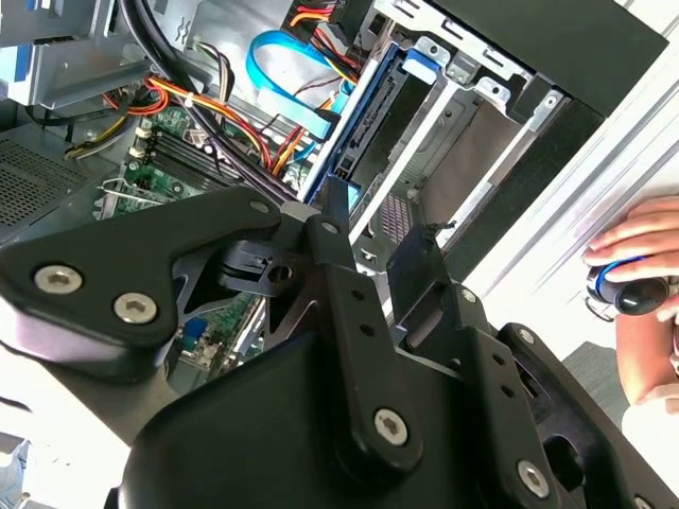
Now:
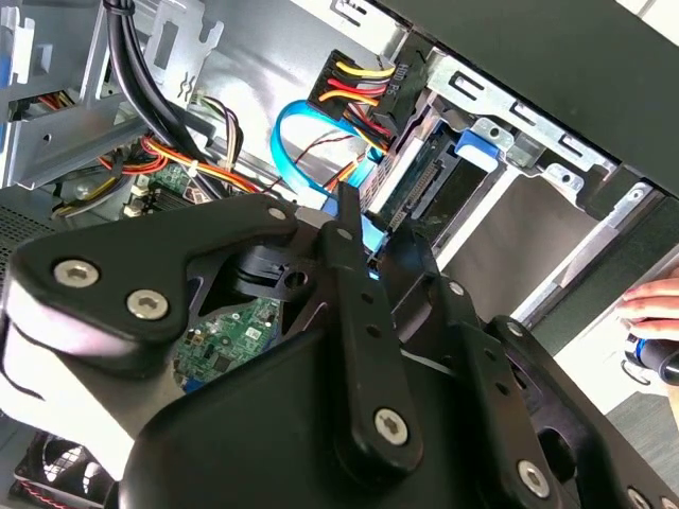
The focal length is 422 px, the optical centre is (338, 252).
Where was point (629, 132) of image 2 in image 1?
[537, 42]
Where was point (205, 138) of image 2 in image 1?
[201, 84]
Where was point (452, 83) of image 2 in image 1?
[394, 4]
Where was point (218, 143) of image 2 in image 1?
[212, 90]
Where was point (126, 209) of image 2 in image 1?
[132, 150]
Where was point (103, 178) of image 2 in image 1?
[110, 122]
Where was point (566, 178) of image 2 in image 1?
[495, 90]
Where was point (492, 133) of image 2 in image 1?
[432, 50]
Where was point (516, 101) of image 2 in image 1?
[446, 18]
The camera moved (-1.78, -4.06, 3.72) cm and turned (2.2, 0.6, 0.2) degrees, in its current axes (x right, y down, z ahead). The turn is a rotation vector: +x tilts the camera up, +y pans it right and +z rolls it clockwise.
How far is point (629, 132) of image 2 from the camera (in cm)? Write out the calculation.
Match in image 1: (537, 42)
Lens distortion: small
Without the rotation = (537, 42) rotated by (-2.2, -0.6, -0.2) degrees = (527, 62)
Shift in x = 527 − 629 = -102 px
Pixels from centre = 527 − 338 = 189 px
Depth = (focal length × move right − pixels from centre × move ahead) ÷ shift = (422 × (-1.78) − 189 × 3.72) ÷ (-102) = (-751.16 − 703.08) ÷ (-102) = -1454.24 ÷ (-102) = 14.3 cm
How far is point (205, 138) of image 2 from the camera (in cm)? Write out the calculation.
Match in image 1: (201, 84)
Lens distortion: small
Without the rotation = (201, 84) rotated by (-2.2, -0.6, -0.2) degrees = (198, 102)
Shift in y = 102 − 138 = -36 px
Pixels from centre = 102 − 252 = -150 px
Depth = (focal length × move down − pixels from centre × move ahead) ÷ shift = (422 × (-4.06) − (-150) × 3.72) ÷ (-36) = (-1713.32 − (-558)) ÷ (-36) = -1155.32 ÷ (-36) = 32.1 cm
